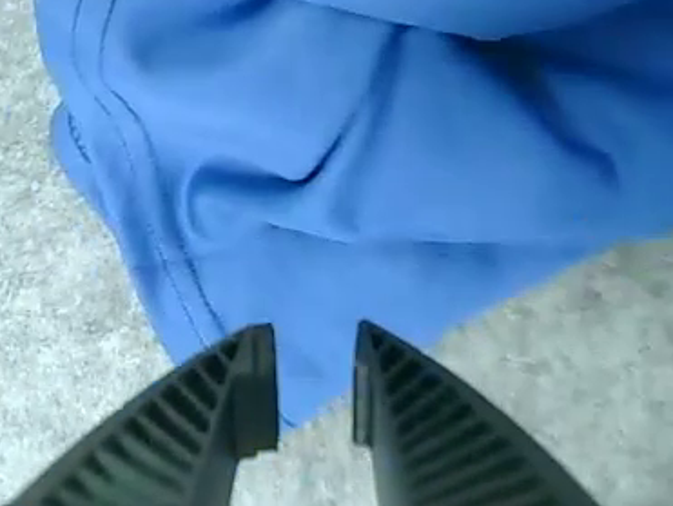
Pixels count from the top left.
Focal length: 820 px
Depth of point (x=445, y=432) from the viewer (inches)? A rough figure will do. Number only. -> 4
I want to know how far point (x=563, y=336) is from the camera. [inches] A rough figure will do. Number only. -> 9
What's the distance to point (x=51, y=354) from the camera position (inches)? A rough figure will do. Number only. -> 10
